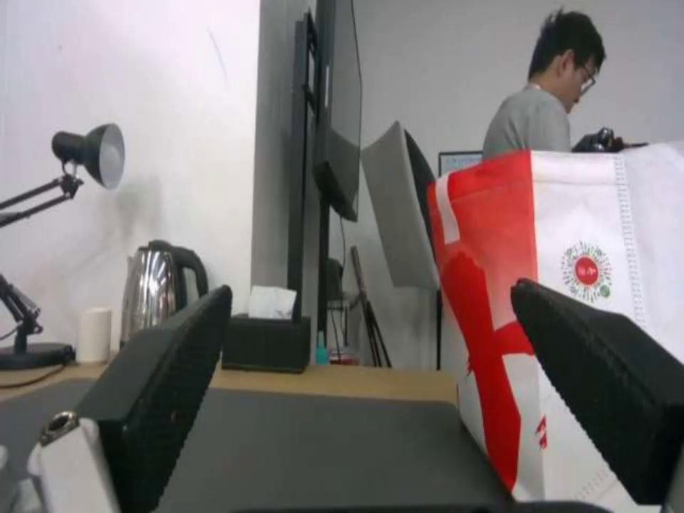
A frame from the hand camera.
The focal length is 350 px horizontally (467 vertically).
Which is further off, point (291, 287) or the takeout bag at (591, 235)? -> Point (291, 287).
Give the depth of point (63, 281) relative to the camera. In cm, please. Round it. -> Approximately 105 centimeters.
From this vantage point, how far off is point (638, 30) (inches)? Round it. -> Approximately 120 inches.
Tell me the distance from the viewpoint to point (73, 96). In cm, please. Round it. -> Approximately 106 centimeters.
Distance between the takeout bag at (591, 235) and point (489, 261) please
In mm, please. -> Approximately 97 millimeters.
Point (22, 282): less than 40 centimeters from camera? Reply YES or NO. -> NO.
